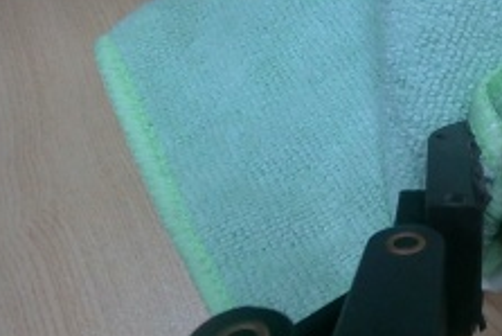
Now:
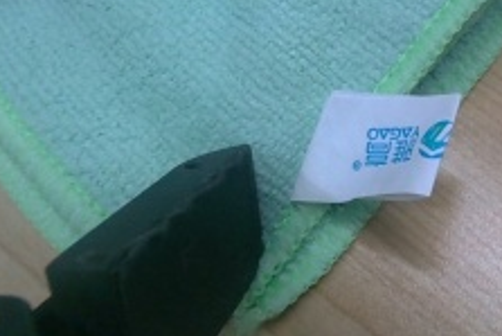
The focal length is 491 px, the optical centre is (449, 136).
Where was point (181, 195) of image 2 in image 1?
on the gripper
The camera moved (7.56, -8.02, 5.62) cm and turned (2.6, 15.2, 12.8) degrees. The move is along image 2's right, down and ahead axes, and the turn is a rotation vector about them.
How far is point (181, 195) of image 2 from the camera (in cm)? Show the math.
In image 1: it moves with the camera, so can't triangulate
Depth ≈ 6.7 cm
